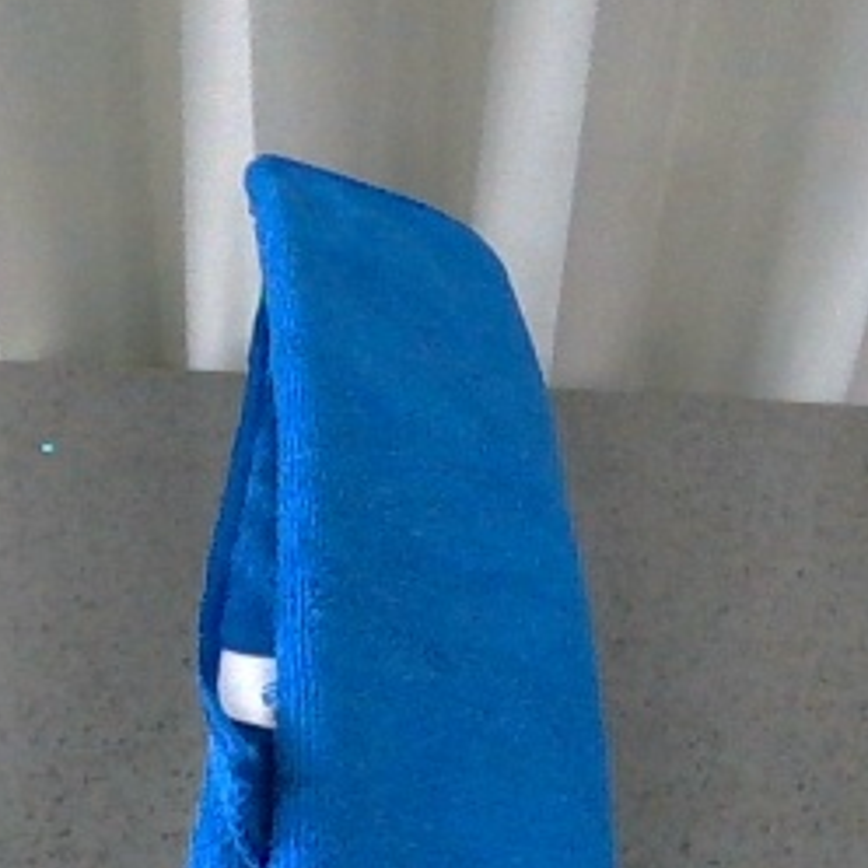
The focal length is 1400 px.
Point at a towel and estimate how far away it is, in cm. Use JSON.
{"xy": [407, 708], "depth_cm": 31.3}
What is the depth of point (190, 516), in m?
0.60
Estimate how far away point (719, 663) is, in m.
0.53
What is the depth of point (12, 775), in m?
0.47
